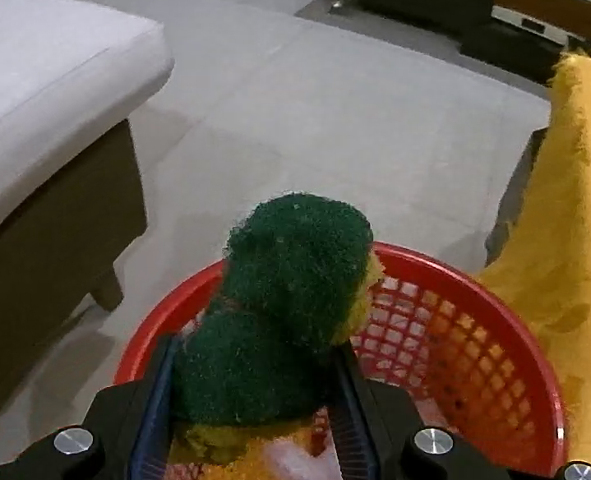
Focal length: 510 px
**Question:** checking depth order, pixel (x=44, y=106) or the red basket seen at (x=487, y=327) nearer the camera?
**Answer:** The red basket seen at (x=487, y=327)

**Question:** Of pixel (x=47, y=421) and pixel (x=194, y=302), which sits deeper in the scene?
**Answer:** Pixel (x=47, y=421)

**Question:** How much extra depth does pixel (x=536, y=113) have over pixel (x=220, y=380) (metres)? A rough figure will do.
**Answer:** Around 1.10 m

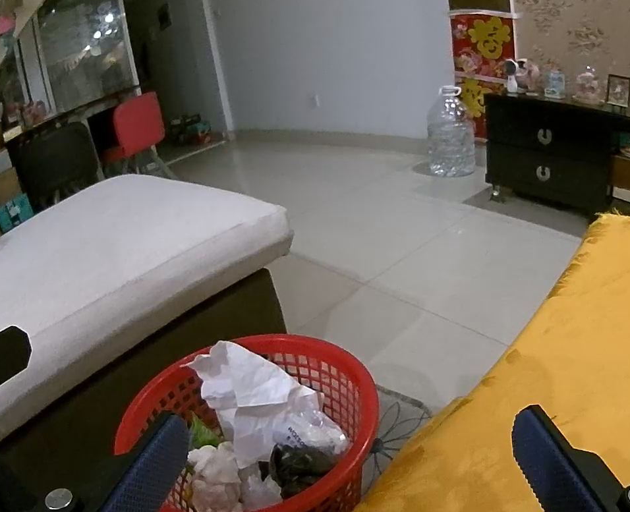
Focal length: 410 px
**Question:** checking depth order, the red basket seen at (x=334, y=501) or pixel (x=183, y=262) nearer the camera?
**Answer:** The red basket seen at (x=334, y=501)

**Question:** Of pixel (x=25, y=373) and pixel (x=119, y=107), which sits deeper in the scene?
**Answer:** Pixel (x=119, y=107)

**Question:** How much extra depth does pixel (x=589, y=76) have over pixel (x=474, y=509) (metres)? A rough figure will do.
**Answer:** Around 0.88 m

